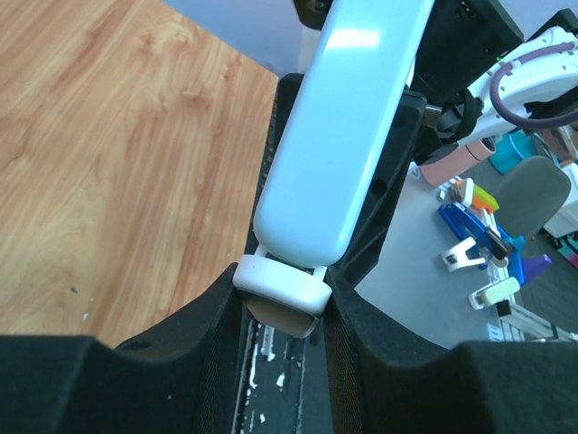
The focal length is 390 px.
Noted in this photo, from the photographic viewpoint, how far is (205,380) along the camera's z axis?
77 mm

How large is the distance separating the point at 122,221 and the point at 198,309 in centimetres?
33.3

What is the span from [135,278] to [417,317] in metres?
0.427

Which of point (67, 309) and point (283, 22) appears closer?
point (67, 309)

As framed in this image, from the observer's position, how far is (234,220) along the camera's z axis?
480mm

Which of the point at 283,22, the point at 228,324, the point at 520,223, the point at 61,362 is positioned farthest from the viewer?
the point at 520,223

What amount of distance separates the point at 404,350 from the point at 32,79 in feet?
1.570

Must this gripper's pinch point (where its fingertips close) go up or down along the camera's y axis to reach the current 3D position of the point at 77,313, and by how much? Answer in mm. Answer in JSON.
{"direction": "down", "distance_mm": 63}

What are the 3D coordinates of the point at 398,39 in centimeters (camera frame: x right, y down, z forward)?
(3.0, -4.8, 10.7)

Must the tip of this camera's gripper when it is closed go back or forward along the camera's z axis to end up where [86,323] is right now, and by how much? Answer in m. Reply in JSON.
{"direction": "forward", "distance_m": 0.184}

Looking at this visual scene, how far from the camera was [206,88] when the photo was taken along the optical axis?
1.834 ft

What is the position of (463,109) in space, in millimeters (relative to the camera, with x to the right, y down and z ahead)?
(138, -84, 309)

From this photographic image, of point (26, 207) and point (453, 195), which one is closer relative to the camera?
point (26, 207)

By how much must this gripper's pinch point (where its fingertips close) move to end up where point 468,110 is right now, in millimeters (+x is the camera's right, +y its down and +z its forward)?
(148, -106, 168)

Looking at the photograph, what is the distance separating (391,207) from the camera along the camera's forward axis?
217 mm

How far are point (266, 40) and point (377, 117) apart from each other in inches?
25.31

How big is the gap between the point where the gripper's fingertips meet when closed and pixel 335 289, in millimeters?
38

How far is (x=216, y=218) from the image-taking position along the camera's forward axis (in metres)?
0.465

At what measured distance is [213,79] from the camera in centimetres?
57.6

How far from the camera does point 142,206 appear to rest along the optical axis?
0.416 meters

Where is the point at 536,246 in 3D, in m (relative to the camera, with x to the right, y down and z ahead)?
(2.141, 0.255, 3.378)

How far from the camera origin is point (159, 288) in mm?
386

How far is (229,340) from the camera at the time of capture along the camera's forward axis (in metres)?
0.109

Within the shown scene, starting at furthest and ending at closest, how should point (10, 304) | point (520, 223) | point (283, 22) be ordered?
point (520, 223) → point (283, 22) → point (10, 304)

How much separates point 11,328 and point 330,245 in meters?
0.313

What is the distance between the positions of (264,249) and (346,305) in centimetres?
2.8

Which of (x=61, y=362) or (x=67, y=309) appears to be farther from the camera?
(x=67, y=309)
